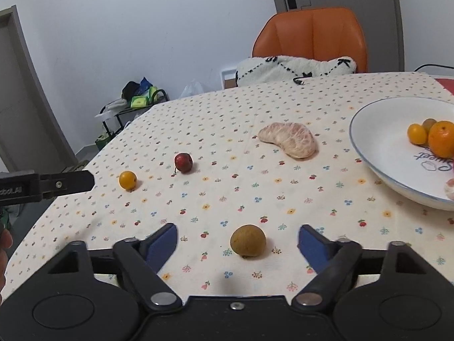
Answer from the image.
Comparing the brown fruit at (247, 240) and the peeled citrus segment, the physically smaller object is the brown fruit.
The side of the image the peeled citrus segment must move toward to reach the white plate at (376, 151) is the right.
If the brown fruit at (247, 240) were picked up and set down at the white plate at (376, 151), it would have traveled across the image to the right.
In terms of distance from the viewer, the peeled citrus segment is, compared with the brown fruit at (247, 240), farther.
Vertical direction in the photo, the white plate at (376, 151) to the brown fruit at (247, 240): down.
